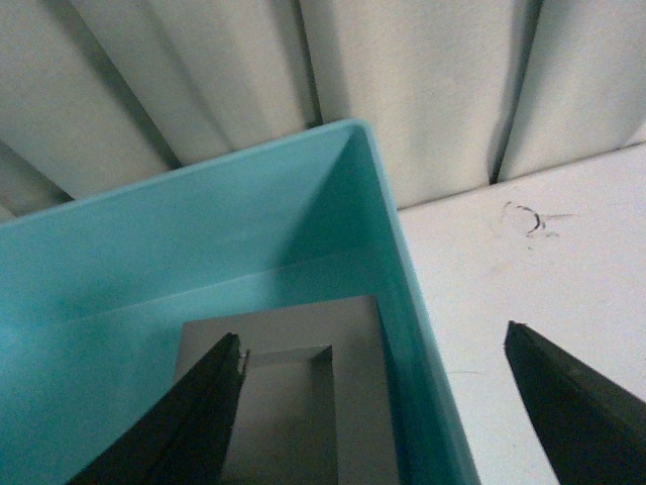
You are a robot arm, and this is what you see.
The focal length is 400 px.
How far would I have to move to get from the spot at pixel x=72, y=334 to the spot at pixel x=109, y=63 in a straight line?
1) 213 mm
2) 112 mm
1) 213 mm
For this photo, is the spot at pixel x=109, y=63 or the spot at pixel x=378, y=329 closer to the camera?
1) the spot at pixel x=109, y=63
2) the spot at pixel x=378, y=329
2) the spot at pixel x=378, y=329
What is the direct line distance between the spot at pixel x=153, y=103 and the spot at pixel x=378, y=329?
1) 274 mm
2) 150 mm
2) 150 mm
Please report the distance between the lens and the spot at pixel x=72, y=334.
1) 303 mm
2) 172 mm
1) 303 mm
So how far away from us is the spot at pixel x=386, y=463 in this picture?
1) 129 mm
2) 249 mm
1) 129 mm
How distant is the spot at pixel x=43, y=46 from the spot at pixel x=142, y=345?
1) 42 mm
2) 190 mm
3) 90 mm
4) 20 mm
2) 190 mm
Who's closer to the camera, the spot at pixel x=43, y=46 or the spot at pixel x=142, y=345?
1) the spot at pixel x=43, y=46
2) the spot at pixel x=142, y=345
1) the spot at pixel x=43, y=46
So is the spot at pixel x=153, y=103 further from the camera than 300 mm, would you say?
1) Yes
2) No
2) No
